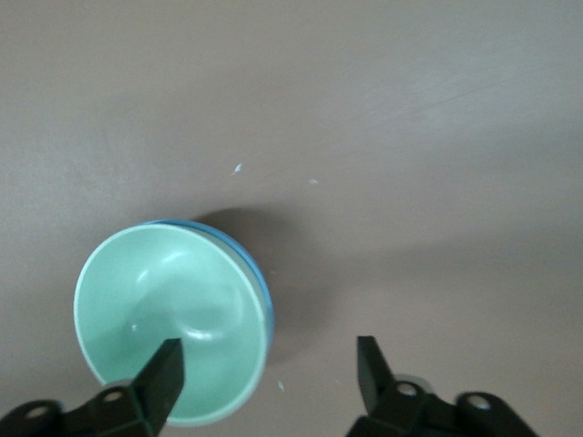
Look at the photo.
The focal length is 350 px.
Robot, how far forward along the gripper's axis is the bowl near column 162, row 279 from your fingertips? 0.111 meters.
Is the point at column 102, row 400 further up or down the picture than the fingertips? Down.
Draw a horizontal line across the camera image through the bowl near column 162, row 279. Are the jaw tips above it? No.
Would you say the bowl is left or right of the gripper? Left.
